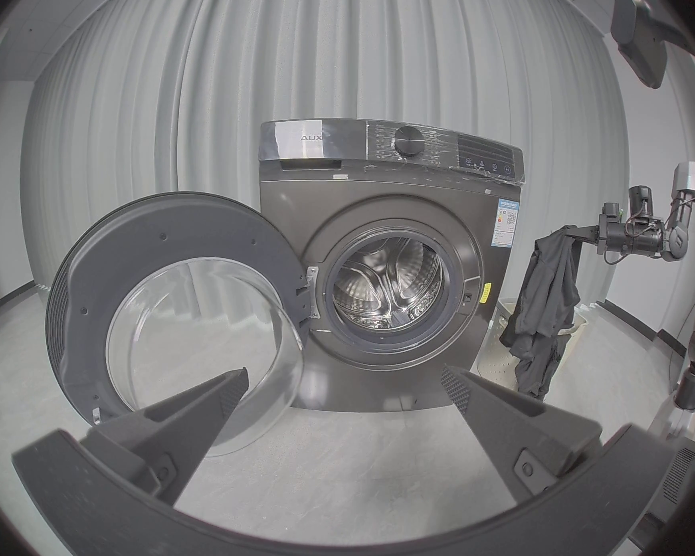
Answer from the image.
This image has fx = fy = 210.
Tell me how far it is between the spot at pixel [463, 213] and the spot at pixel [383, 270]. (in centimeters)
40.3 cm.

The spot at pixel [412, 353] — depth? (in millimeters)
558 mm.

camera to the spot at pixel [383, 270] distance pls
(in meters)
0.776 m.

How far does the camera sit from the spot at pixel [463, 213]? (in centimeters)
40.8 cm.

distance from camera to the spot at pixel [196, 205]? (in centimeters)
21.7 cm.

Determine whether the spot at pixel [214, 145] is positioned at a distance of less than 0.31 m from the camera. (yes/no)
No.

